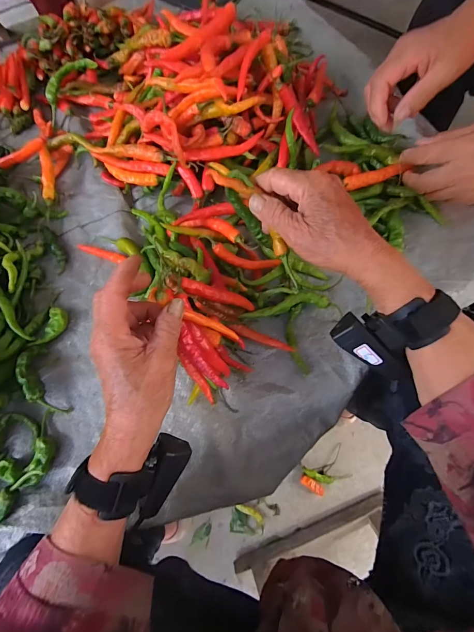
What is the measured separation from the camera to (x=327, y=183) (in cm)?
26.4

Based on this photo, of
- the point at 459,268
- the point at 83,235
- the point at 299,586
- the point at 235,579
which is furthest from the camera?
the point at 235,579

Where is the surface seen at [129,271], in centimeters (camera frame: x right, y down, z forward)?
(-8.7, -3.6, 26.3)

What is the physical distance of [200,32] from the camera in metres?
0.41

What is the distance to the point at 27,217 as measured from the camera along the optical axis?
452 mm

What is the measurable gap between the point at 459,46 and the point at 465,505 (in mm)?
433

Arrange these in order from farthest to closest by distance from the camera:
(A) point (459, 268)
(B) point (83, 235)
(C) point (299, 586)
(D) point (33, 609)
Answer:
(B) point (83, 235)
(A) point (459, 268)
(C) point (299, 586)
(D) point (33, 609)

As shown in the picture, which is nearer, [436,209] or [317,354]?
[317,354]

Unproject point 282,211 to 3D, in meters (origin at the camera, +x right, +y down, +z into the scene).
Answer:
(0.038, -0.088, 0.282)

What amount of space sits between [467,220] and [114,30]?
62.1 centimetres

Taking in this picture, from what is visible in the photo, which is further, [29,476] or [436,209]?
[436,209]

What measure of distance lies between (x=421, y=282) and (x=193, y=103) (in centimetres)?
34.1

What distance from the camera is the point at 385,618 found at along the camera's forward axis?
291 millimetres

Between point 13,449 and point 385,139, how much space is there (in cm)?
61.3

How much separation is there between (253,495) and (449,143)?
0.42 m

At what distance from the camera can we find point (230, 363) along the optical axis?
36.4cm

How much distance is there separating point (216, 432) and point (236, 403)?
3.6 cm

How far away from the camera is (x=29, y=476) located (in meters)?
0.32

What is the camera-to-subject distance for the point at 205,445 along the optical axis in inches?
13.48

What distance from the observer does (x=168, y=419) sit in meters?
0.35

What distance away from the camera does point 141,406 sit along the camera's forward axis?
24.2 cm

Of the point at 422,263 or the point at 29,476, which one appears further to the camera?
the point at 422,263

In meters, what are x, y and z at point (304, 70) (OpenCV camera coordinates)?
(0.091, -0.335, 0.457)
